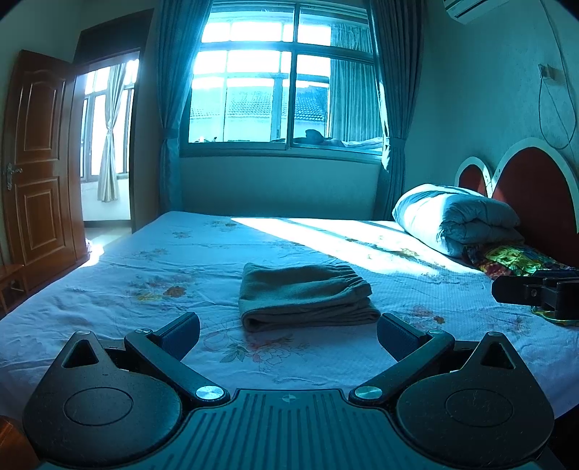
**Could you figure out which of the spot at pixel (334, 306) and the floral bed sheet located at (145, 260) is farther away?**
I think the floral bed sheet located at (145, 260).

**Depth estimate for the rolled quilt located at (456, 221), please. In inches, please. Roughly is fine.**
The camera is 38 in from the rolled quilt located at (456, 221).

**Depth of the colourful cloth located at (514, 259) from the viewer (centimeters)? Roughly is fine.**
Depth: 77 cm.

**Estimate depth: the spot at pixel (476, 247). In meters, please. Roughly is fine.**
I'd estimate 0.95 m.

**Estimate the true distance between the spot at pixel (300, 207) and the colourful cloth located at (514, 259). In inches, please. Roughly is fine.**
My estimate is 60 in.

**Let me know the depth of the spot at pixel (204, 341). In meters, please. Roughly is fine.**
The camera is 0.46 m from the spot at pixel (204, 341).

